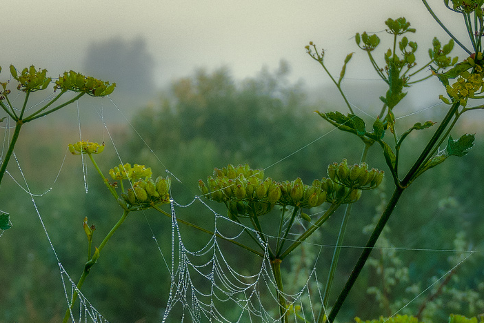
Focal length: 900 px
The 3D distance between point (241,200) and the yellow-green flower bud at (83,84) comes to 88mm.
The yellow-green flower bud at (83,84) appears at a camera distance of 395mm.
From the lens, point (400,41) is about 418mm away.
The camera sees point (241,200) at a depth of 416mm.
